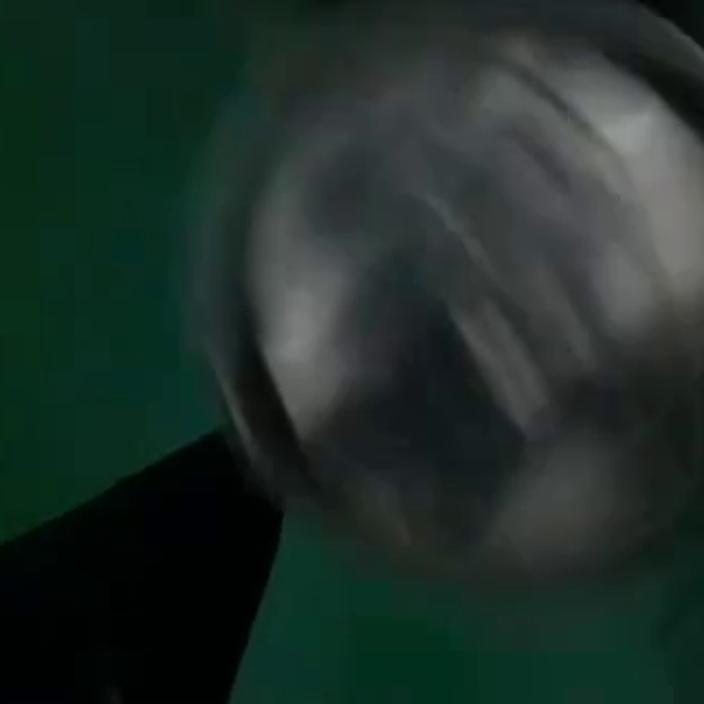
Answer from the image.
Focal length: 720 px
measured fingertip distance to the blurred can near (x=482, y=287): 4 cm
